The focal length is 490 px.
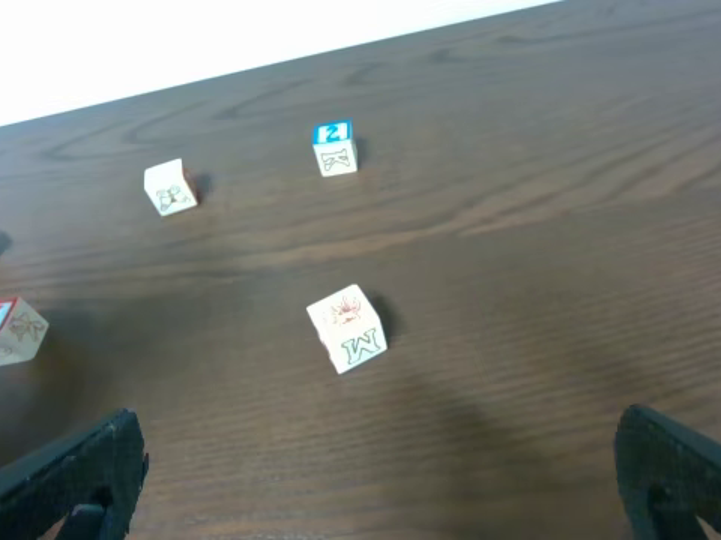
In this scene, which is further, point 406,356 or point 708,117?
point 708,117

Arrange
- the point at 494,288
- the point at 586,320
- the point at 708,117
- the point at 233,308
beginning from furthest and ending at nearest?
the point at 708,117
the point at 233,308
the point at 494,288
the point at 586,320

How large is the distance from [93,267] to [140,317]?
78 mm

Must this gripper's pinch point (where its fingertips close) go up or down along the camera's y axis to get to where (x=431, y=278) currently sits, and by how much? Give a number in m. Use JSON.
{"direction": "up", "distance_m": 0.029}

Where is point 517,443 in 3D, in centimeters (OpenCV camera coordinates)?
(7.2, 7.9, 22.0)

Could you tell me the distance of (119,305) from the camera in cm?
33.2

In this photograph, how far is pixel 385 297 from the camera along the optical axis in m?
0.29

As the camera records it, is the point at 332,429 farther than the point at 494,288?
No

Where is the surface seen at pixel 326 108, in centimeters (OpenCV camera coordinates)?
(-3.2, -15.5, 46.7)

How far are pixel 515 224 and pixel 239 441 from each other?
0.694ft

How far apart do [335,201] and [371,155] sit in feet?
0.20

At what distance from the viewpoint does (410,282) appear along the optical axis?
0.30 metres

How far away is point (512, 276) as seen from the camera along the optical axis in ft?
0.94

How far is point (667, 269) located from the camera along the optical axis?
270 mm

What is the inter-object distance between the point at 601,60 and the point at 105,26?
0.52 m

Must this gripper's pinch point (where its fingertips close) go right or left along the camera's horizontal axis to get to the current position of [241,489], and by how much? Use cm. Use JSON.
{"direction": "left", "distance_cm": 5.8}

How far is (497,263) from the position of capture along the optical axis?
11.64 inches

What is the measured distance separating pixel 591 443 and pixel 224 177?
33.6cm

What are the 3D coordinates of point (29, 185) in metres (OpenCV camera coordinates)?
(-0.316, -0.081, 0.469)

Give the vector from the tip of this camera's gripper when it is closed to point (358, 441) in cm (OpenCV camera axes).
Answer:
(-0.3, 4.9, 14.1)

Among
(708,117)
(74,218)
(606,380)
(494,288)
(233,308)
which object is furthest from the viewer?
(74,218)

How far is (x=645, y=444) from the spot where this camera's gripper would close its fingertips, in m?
0.05

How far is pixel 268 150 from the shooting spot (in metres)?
0.43

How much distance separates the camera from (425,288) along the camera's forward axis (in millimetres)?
293

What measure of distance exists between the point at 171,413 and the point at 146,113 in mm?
388

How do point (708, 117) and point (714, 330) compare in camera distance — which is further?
point (708, 117)

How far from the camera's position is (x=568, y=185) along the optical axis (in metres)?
0.33
